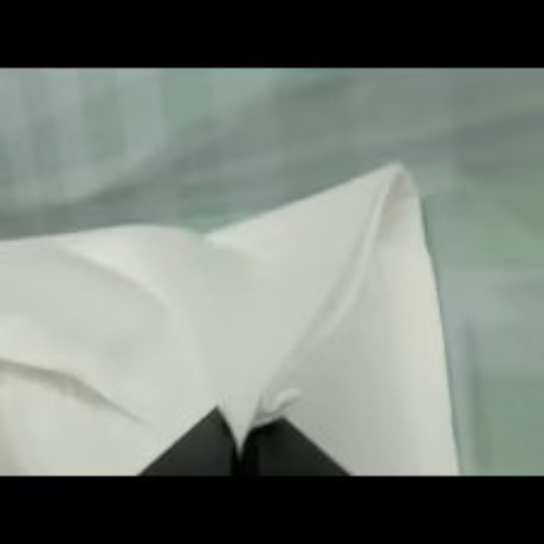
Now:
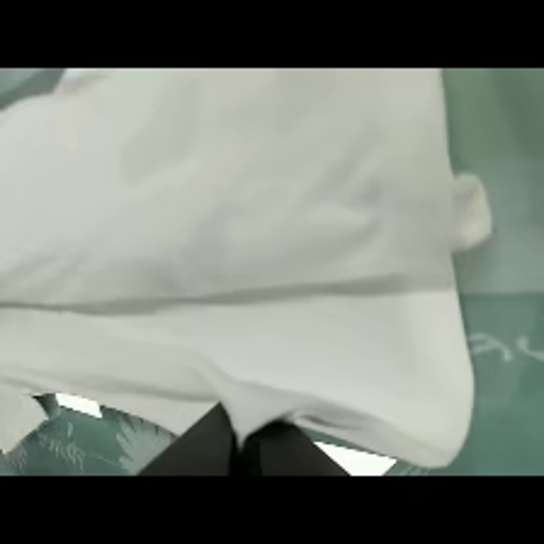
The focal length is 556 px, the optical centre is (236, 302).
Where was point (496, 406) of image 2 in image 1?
out of view
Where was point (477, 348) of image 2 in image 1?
out of view
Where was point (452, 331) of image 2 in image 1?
out of view
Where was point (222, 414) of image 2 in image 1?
on the gripper
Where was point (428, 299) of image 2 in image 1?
out of view
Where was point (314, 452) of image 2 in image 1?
on the gripper
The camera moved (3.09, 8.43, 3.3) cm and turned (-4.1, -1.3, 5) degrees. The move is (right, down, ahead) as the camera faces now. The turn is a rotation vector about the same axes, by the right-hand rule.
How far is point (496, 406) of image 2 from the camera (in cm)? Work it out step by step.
In image 1: out of view, so can't triangulate
Estimated depth ≈ 20.3 cm
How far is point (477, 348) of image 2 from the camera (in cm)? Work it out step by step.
In image 1: out of view, so can't triangulate
Estimated depth ≈ 20.2 cm
